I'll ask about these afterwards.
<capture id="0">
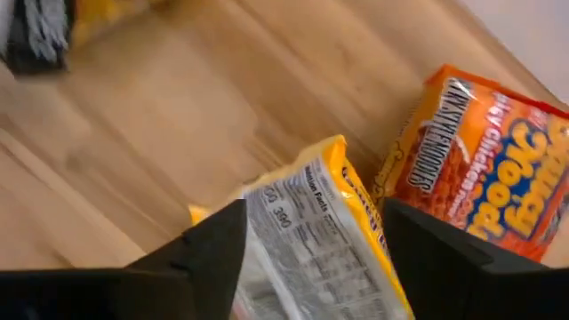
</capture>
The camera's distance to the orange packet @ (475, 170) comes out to 16.2 centimeters.
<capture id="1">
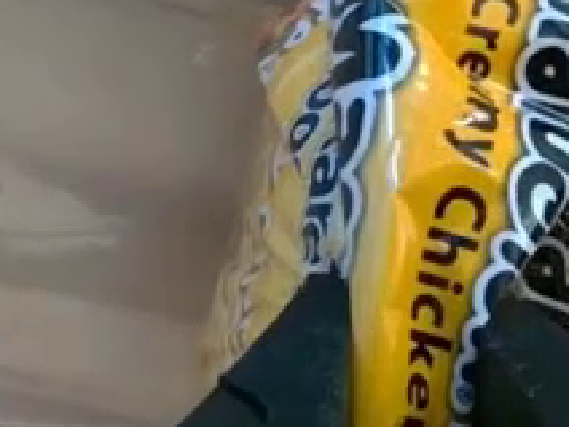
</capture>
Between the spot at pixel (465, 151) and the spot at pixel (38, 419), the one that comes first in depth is the spot at pixel (465, 151).
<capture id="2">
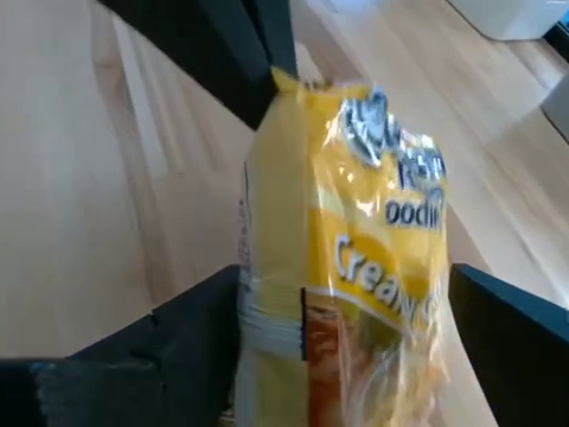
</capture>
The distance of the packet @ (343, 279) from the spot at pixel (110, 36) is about 24.0 centimeters.
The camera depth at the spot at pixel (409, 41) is 35.3 centimeters.
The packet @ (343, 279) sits 8.0 centimeters from the camera.
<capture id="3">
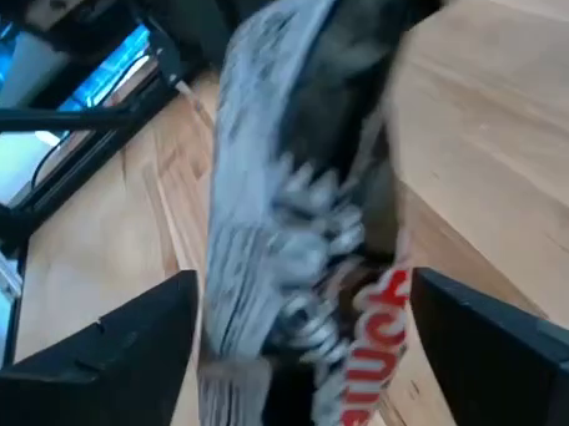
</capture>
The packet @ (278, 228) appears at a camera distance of 7.4 centimeters.
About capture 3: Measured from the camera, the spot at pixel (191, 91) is 49.7 centimeters away.
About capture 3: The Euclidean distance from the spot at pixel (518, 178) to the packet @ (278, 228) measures 19.4 centimeters.
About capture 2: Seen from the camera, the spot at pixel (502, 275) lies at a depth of 22.5 centimeters.
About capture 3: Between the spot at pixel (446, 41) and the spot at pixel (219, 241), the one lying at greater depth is the spot at pixel (446, 41).
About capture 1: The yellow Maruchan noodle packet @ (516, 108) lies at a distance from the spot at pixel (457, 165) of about 1.1 centimeters.
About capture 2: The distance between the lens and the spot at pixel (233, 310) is 9.0 centimeters.
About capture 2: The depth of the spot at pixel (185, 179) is 20.3 centimeters.
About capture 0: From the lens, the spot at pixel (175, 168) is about 20.4 centimeters away.
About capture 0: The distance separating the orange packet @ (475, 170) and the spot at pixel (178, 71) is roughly 19.7 centimeters.
